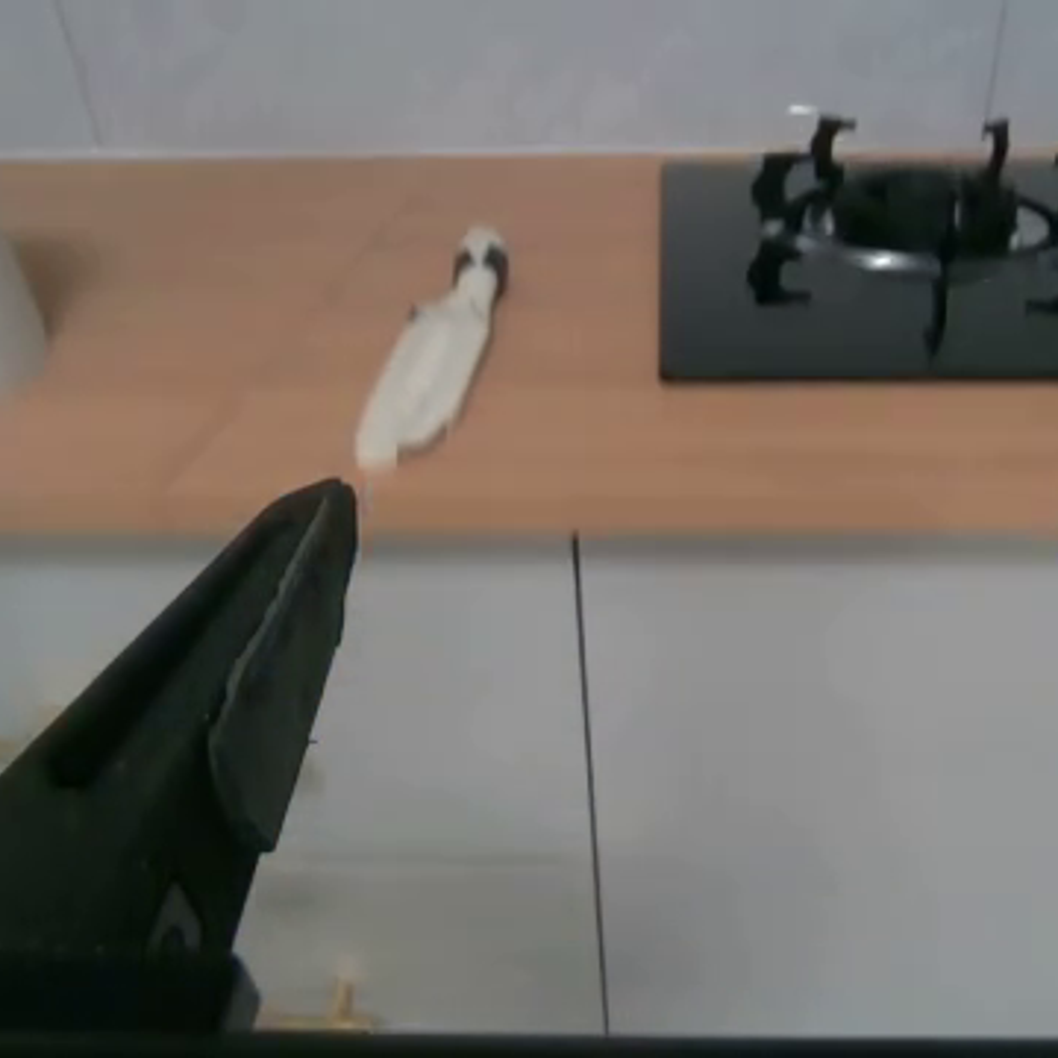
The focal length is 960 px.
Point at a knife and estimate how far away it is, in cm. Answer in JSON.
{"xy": [430, 360], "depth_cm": 42.3}
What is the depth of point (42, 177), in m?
0.703
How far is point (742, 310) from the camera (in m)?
0.488
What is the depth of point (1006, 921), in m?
0.618
